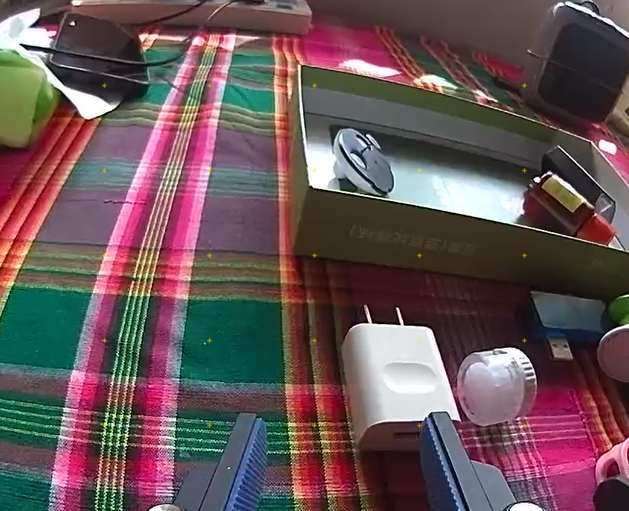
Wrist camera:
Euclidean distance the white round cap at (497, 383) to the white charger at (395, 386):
37 millimeters
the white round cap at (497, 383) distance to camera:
145 millimeters
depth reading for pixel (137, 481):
121 millimeters
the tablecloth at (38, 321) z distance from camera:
154 millimeters
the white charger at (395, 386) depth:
141 millimeters
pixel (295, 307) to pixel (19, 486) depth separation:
74 millimeters
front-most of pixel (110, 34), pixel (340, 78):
pixel (340, 78)
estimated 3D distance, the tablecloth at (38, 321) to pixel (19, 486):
65 millimeters
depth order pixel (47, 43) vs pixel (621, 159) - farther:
pixel (621, 159)
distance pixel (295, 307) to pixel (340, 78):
176 millimeters
